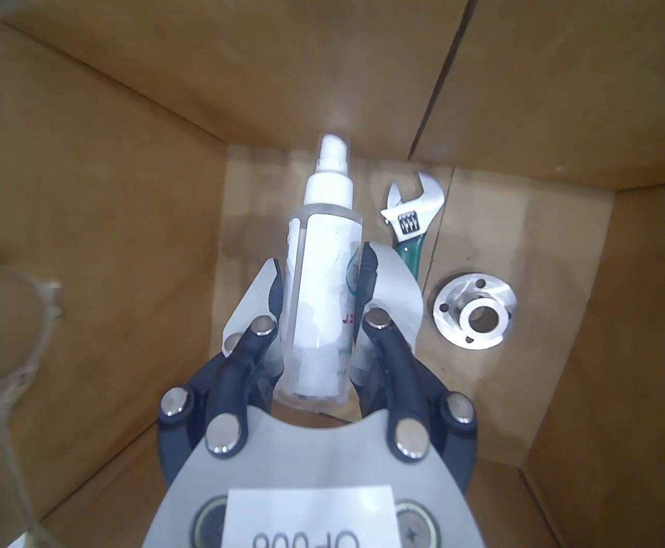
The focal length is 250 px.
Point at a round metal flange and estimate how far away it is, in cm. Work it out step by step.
Location: (476, 318)
Edges: (434, 300), (513, 321)
Apparent span = √((513 - 434)² + (321 - 300)²) = 82 px
Physical span ≈ 5.6 cm
Distance from the camera = focal length × physical span / apparent span = 250 × 5.6 / 82 = 17.1 cm
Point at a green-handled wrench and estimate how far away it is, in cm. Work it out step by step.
Location: (409, 219)
Edges: (381, 212), (426, 228)
Apparent span = √((426 - 381)² + (228 - 212)²) = 48 px
Physical span ≈ 3.4 cm
Distance from the camera = focal length × physical span / apparent span = 250 × 3.4 / 48 = 17.7 cm
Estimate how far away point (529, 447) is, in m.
0.178
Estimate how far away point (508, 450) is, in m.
0.181
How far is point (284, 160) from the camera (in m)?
0.199
